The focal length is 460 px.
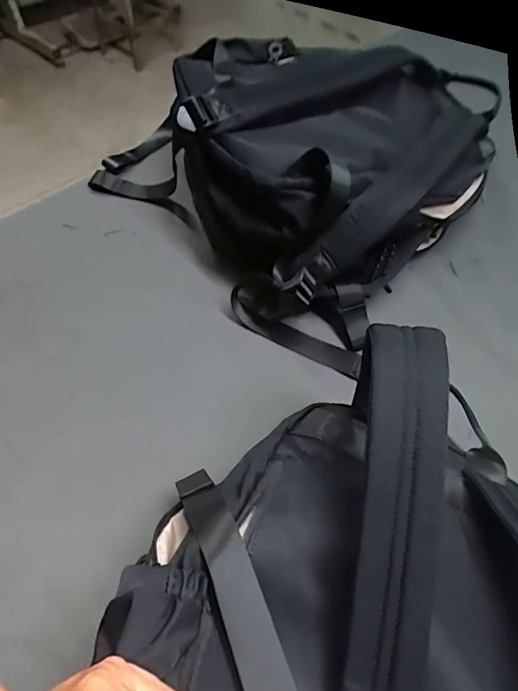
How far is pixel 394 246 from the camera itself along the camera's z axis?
1.620ft

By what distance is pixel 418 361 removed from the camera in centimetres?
29.1

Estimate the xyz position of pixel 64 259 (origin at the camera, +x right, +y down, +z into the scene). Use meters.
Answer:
(-0.251, -0.110, 0.589)

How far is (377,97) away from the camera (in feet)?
1.76

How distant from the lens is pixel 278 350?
0.48m

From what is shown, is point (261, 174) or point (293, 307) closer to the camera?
point (261, 174)

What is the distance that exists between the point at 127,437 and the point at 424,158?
0.41 m

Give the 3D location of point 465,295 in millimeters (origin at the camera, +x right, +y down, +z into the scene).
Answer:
(234, -57, 520)

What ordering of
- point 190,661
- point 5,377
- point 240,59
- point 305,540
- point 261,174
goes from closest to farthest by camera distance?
point 190,661
point 305,540
point 261,174
point 5,377
point 240,59

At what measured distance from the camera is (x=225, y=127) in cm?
46.4

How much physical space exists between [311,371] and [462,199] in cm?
26.1

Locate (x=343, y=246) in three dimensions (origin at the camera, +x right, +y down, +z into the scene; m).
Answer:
(0.083, -0.096, 0.446)

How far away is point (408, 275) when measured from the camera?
0.52m

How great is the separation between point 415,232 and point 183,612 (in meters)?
0.42

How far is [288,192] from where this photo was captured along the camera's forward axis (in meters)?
0.41

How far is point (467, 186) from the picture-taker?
0.51 meters

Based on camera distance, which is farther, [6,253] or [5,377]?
[6,253]

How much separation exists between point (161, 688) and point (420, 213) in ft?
1.47

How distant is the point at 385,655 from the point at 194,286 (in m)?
0.40

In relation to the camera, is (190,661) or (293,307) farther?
(293,307)

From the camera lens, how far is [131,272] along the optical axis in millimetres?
590

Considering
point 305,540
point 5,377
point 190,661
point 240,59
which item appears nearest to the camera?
point 190,661

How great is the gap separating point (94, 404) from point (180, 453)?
0.340ft
